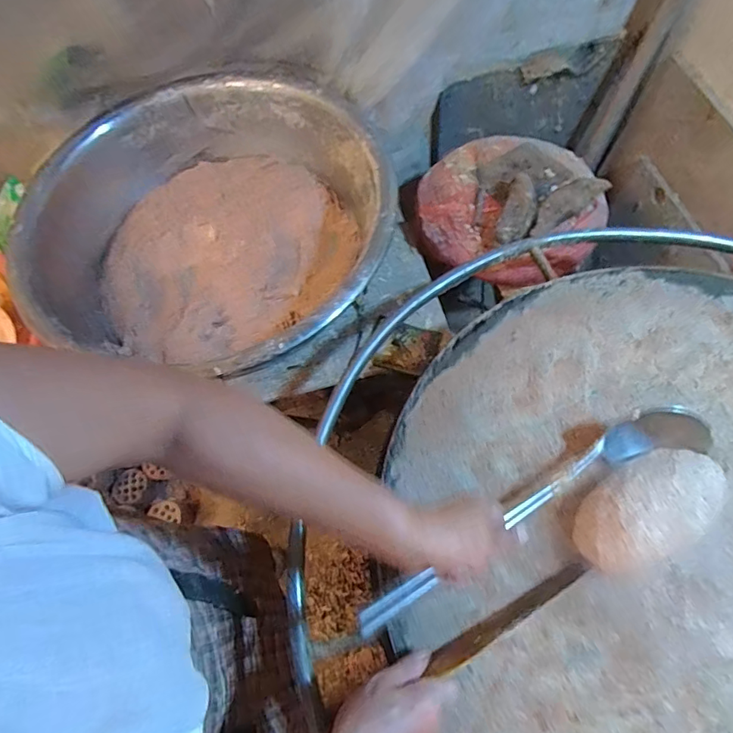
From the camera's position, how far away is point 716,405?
0.518 meters

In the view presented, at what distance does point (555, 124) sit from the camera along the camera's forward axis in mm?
1090

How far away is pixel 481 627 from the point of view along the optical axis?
439 millimetres

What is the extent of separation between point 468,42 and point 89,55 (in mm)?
638

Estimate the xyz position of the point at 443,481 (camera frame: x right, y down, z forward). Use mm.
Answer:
(83, 124, 509)

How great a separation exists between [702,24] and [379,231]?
759 mm

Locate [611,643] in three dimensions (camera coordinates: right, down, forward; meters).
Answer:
(0.223, 0.252, 0.432)

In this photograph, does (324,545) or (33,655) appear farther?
(324,545)

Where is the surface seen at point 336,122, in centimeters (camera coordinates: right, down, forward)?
(-5.2, -42.1, 82.2)

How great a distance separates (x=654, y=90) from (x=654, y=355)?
773 mm

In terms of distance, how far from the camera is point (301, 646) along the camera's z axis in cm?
46.8

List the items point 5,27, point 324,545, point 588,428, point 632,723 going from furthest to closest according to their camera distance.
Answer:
point 324,545 → point 5,27 → point 588,428 → point 632,723

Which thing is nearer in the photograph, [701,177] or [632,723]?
[632,723]

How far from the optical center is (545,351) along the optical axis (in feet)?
1.850

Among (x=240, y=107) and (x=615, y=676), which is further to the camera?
(x=240, y=107)

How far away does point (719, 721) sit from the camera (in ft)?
1.316

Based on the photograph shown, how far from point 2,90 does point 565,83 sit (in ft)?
3.563

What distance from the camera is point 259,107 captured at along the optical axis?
91.7 centimetres

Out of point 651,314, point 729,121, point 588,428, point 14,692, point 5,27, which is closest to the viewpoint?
point 14,692

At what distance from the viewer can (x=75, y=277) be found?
0.850m

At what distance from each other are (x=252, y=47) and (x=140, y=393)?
2.783 feet

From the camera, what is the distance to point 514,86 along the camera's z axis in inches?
38.58

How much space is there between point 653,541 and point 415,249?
24.14 inches
